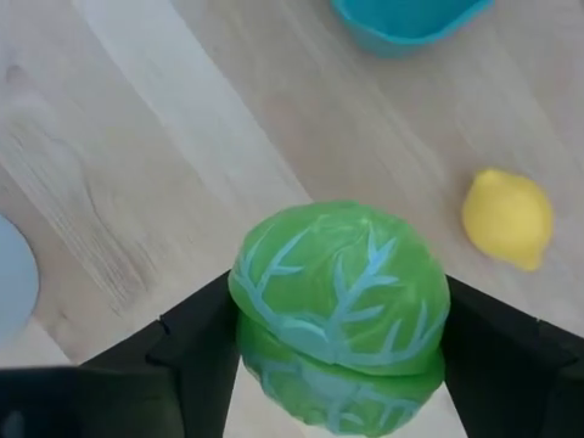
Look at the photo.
Depth ordering question: the surface at x=99, y=281 in front of the surface at x=282, y=282 relative to the camera?
Answer: no
How far back from the lens is the surface at x=436, y=177 (cm)? Roughly is fine.
Answer: 23
What distance separates the surface at x=282, y=282 from the surface at x=144, y=60 (cm)? Roughly is fine.
Answer: 20
For this image, determine the depth of the surface at x=456, y=38. Report lengths in cm. Roughly is fine.
Answer: 22
In the actual world, the surface at x=576, y=225 is how far from the surface at x=99, y=281 (cm)? Roughly is fine.
Answer: 29
